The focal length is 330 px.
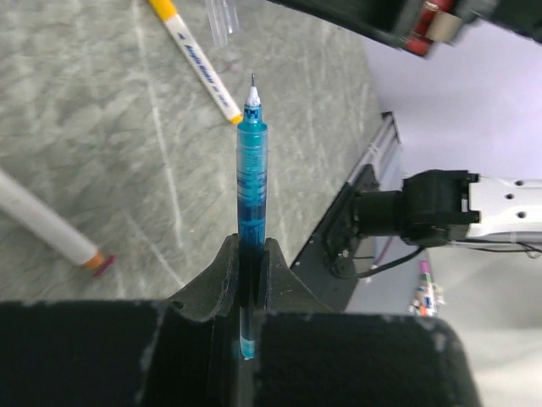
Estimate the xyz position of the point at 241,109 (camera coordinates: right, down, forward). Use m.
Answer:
(-0.026, -0.087, 0.302)

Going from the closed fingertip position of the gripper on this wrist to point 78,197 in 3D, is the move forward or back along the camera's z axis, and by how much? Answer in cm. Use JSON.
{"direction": "forward", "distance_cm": 3.7}

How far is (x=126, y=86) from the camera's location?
8.41 inches

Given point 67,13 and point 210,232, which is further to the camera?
point 210,232

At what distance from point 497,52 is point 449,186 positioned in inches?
12.24

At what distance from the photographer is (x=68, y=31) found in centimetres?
18.7

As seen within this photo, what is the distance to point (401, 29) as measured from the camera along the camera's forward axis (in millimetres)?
121

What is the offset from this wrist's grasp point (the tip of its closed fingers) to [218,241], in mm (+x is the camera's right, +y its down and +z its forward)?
(-36, 11, 121)

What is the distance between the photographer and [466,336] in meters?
1.007

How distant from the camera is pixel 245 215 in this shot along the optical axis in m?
0.110

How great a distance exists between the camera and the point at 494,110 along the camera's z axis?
1.892 feet

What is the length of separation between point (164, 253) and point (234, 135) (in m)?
0.121

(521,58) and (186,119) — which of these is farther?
(521,58)

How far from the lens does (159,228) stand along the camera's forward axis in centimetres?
22.7

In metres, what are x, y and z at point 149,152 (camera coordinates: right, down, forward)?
(-0.082, -0.036, 0.224)

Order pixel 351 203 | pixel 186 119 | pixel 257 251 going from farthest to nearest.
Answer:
pixel 351 203 > pixel 186 119 > pixel 257 251

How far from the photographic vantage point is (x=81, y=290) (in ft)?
0.606

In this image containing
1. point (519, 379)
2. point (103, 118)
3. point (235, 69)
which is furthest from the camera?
point (519, 379)

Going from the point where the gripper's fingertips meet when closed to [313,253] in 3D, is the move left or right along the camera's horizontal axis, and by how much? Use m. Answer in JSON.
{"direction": "right", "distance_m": 0.057}

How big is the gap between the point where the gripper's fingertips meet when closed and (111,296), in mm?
108

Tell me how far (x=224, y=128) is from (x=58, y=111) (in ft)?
0.427

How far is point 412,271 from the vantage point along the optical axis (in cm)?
71.8

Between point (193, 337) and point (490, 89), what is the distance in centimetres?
68.1

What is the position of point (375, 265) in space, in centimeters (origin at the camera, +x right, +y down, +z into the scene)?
(16.9, 9.6, 52.8)

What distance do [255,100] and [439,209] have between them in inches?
13.68

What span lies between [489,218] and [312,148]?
0.208m
